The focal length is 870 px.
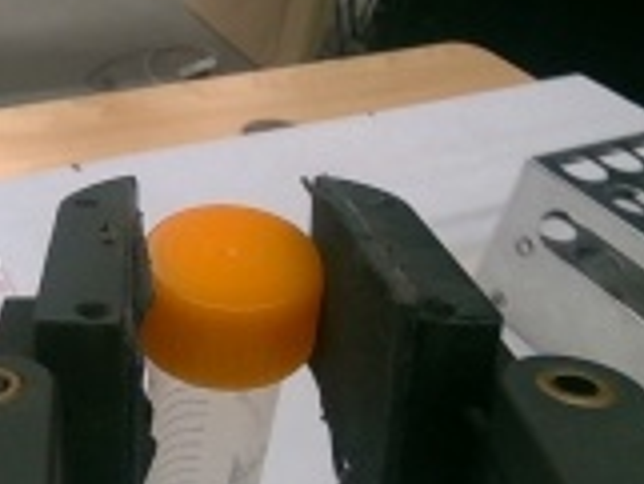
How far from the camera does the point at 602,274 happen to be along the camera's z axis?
38.1 centimetres

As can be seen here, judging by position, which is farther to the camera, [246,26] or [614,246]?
[246,26]

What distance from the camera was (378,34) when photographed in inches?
64.63

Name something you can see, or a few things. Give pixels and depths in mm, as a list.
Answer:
- orange-capped tube (214, 358): 96 mm

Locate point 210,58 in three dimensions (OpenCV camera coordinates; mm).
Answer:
(-288, -465, 2188)

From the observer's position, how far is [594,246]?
395 millimetres

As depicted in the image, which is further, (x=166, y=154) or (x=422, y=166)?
(x=422, y=166)

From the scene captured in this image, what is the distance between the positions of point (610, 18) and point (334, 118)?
879 millimetres

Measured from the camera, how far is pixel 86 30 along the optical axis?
7.127ft

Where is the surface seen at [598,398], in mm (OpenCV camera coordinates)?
(21, 13, 76)

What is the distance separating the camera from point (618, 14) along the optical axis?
1.323 metres

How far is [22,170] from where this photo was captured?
1.490 ft

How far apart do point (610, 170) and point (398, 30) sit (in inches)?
49.40

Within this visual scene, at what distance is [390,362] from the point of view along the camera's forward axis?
0.081m

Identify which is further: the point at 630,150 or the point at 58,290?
the point at 630,150

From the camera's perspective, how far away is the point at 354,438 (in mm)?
90

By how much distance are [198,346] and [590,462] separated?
4.3 cm
